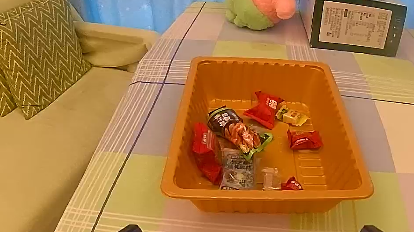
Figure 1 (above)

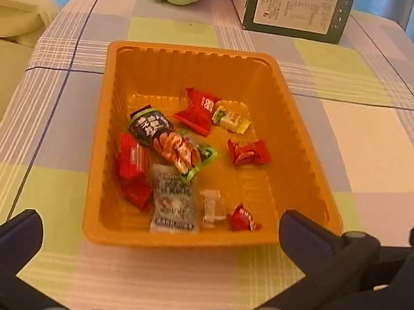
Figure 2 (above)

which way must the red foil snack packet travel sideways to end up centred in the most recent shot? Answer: Right
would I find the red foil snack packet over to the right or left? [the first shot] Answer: Right
